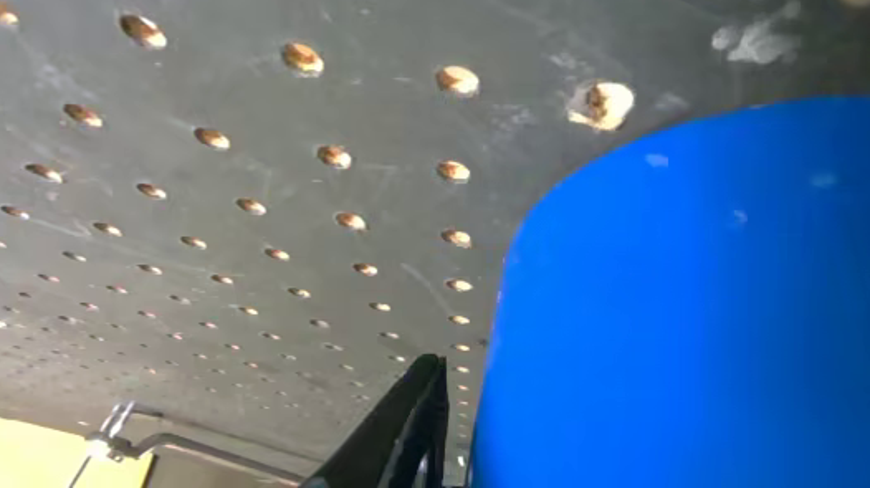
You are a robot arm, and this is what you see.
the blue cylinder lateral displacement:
right by 2.3 cm
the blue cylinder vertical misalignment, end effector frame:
up by 4.2 cm
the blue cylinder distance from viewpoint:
4.7 cm
